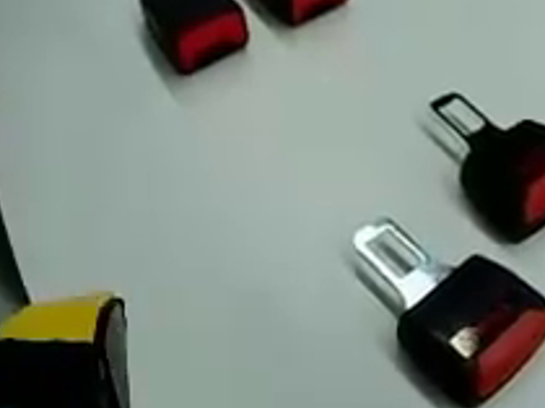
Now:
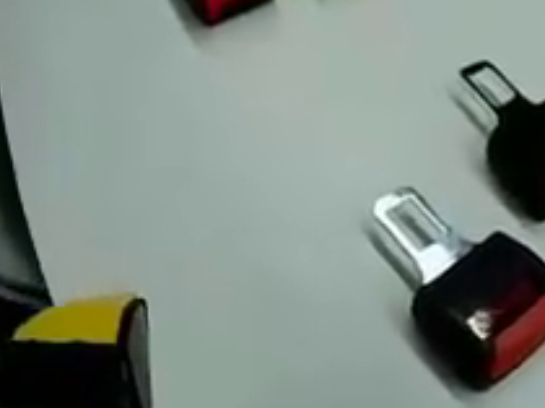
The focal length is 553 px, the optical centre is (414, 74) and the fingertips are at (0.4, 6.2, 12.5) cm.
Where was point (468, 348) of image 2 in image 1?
[454, 367]
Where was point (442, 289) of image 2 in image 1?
[425, 313]
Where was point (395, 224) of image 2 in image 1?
[375, 254]
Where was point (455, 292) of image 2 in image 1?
[437, 315]
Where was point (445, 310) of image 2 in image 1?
[428, 333]
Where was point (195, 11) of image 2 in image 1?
[171, 61]
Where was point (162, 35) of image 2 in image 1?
[139, 85]
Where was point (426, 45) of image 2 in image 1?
[395, 80]
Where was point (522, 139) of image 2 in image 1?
[494, 164]
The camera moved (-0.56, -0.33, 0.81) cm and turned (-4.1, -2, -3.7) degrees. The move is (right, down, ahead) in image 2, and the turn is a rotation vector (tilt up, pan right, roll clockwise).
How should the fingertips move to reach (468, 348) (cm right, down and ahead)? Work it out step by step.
In image 1: (454, 367)
Lens distortion: too large to triangulate
Estimated depth: about 18.5 cm
Right of the camera: about 2.0 cm
Down from the camera: about 10.1 cm
From the fingertips = (right, down, depth) - fingertips = (2.0, 10.1, 18.5) - (0.4, 6.2, 12.5) = (1.6, 3.9, 6.0) cm
If I closed now, would that point be between the fingertips? no
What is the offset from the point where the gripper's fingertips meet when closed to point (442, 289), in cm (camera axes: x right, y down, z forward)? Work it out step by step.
In image 1: (425, 313)
Lens distortion: too large to triangulate
Estimated depth: about 19.9 cm
Right of the camera: about 1.1 cm
Down from the camera: about 8.2 cm
From the fingertips = (right, down, depth) - fingertips = (1.1, 8.2, 19.9) - (0.4, 6.2, 12.5) = (0.7, 2.0, 7.4) cm
If I closed now, would that point be between the fingertips? no
